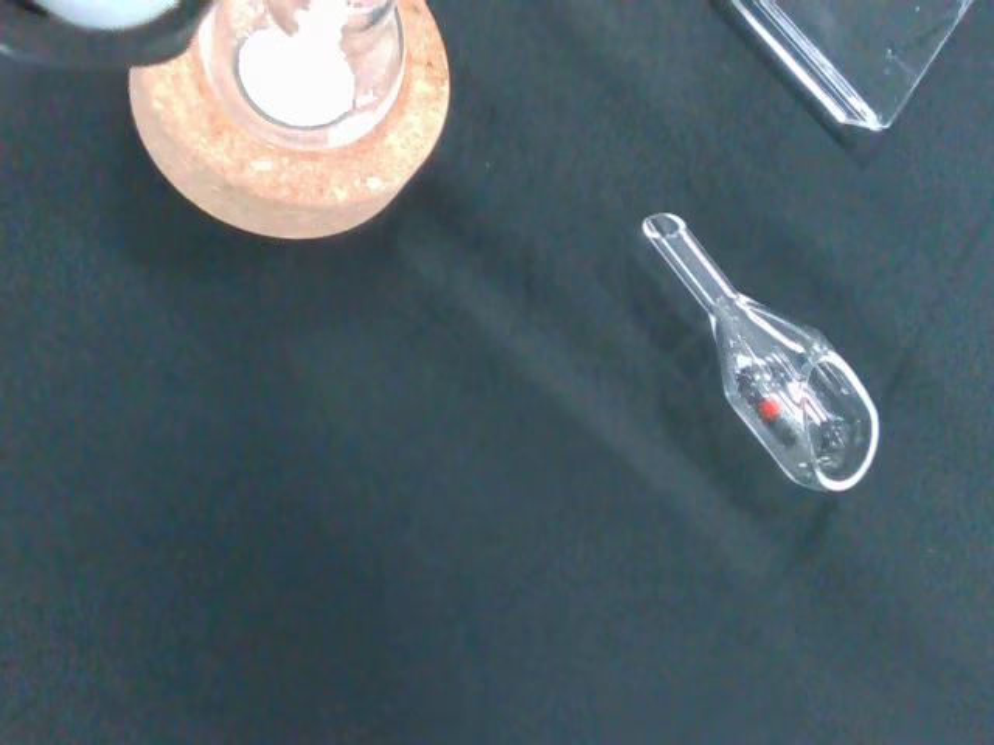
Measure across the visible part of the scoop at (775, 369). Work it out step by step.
Physical span ≈ 10.7 cm
Endpoints: (652, 216), (862, 476)
Span in pixels = √((862 - 652)² + (476 - 216)²) = 334 px
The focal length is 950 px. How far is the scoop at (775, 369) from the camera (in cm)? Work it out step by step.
Distance from the camera = focal length · physical span / span in pixels = 950 · 10.7 / 334 = 30.4 cm
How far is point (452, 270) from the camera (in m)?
0.278
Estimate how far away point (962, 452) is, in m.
0.345
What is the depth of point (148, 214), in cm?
24.6
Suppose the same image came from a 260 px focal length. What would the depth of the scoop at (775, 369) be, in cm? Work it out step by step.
Distance from the camera = focal length · physical span / span in pixels = 260 · 10.7 / 334 = 8.3 cm
